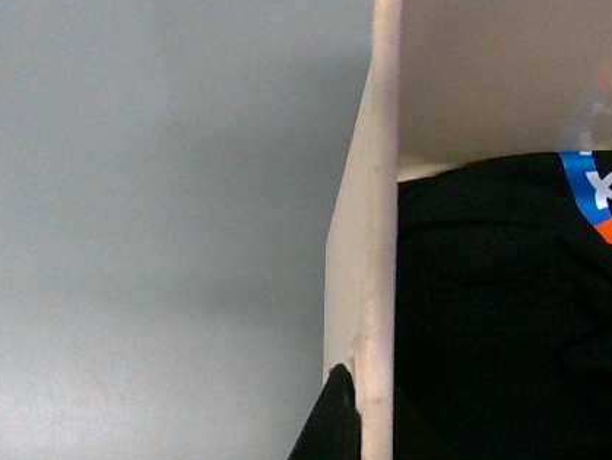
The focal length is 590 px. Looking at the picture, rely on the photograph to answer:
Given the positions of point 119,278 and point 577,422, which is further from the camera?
point 119,278

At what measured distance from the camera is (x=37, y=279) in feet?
1.01

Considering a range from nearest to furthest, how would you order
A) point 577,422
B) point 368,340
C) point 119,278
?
point 368,340, point 577,422, point 119,278

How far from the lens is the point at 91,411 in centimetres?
29.7

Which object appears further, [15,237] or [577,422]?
[15,237]

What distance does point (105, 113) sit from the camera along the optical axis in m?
0.33

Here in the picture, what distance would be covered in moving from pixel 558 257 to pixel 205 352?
0.18 metres

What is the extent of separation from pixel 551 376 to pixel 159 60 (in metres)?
0.26

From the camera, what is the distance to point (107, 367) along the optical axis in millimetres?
301

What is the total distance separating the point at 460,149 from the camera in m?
0.26

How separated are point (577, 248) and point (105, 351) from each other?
24.0 centimetres

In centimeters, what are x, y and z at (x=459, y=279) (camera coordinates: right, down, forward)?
(7.0, 2.3, 26.8)

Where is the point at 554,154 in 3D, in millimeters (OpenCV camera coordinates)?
(116, -35, 277)

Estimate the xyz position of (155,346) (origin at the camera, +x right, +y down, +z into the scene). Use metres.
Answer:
(-0.080, 0.062, 0.305)

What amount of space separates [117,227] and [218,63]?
0.11 meters

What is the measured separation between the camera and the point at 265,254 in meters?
0.32

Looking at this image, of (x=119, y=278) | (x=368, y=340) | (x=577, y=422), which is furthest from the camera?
(x=119, y=278)

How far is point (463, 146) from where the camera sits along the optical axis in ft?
0.85

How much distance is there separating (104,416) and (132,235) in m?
0.10

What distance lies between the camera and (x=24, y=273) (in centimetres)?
30.8

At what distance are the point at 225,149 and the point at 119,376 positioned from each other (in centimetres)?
13.6

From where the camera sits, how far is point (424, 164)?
27.4cm
